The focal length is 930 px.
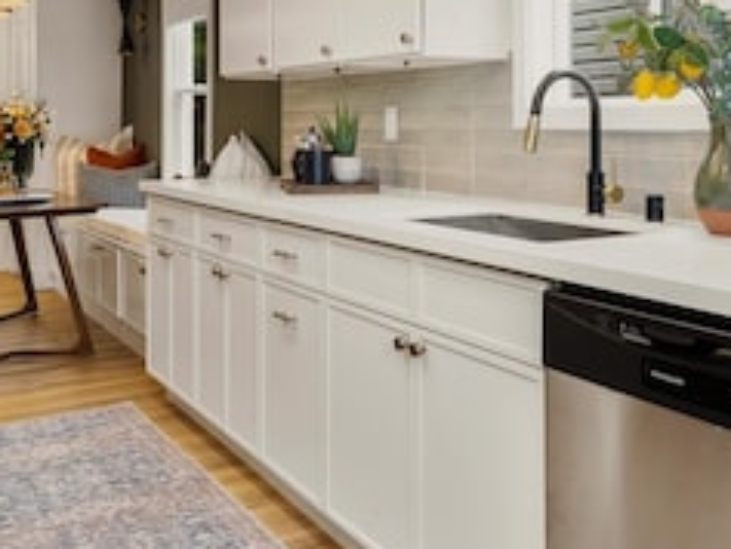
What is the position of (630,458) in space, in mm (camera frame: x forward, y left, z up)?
(1516, -427, -285)

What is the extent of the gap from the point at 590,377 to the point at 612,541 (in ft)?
0.86

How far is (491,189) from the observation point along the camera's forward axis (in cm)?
288

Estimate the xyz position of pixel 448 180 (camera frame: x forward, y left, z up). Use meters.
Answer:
(3.09, -0.28, 0.32)

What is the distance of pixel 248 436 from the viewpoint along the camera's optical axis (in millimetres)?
3061

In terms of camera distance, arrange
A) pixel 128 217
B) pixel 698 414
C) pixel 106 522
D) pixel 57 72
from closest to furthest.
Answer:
1. pixel 698 414
2. pixel 106 522
3. pixel 128 217
4. pixel 57 72

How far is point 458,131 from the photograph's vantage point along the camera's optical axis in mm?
3021

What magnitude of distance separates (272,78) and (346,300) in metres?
2.11

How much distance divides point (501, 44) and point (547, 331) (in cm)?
132

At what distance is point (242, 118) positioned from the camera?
15.5 ft

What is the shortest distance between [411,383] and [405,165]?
53.3 inches

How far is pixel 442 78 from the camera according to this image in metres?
3.07

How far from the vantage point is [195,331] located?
11.3 feet

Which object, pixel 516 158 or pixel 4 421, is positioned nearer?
pixel 516 158

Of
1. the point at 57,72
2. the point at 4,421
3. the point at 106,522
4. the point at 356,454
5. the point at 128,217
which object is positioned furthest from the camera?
the point at 57,72

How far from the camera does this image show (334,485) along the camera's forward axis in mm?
2536

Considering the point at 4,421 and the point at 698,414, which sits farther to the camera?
the point at 4,421

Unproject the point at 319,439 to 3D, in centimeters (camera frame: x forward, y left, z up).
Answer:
(259, 11, -42)

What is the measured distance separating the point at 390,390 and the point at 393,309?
7.4 inches

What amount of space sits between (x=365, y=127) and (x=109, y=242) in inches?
77.8

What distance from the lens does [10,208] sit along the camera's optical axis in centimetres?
468

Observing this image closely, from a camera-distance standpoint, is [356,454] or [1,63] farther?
[1,63]

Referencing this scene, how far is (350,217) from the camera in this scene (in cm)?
239
